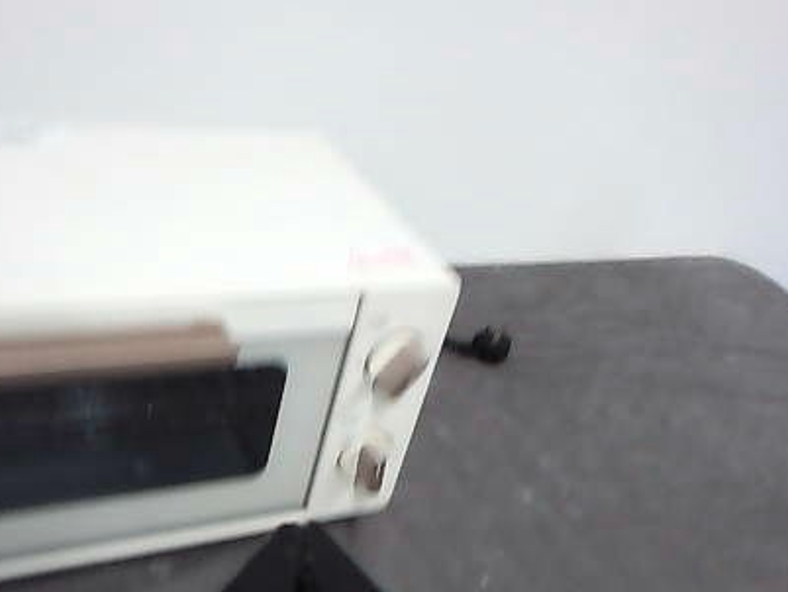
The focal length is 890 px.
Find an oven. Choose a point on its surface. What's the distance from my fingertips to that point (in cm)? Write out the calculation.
Where the fingertips would meet: pixel (306, 587), depth ≈ 12.3 cm
Oven: pixel (71, 363), depth ≈ 40.0 cm
Ahead = object depth - fingertip depth = 40.0 - 12.3 = 27.7 cm
Right of the fingertips ≈ -10.4 cm
Down from the fingertips ≈ -3.4 cm
Distance = √(ahead² + right² + down²) = √(27.7² + (-10.4)² + (-3.4)²) = 29.8 cm
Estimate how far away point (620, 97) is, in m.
0.926
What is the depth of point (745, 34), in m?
0.930
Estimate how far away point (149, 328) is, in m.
0.428
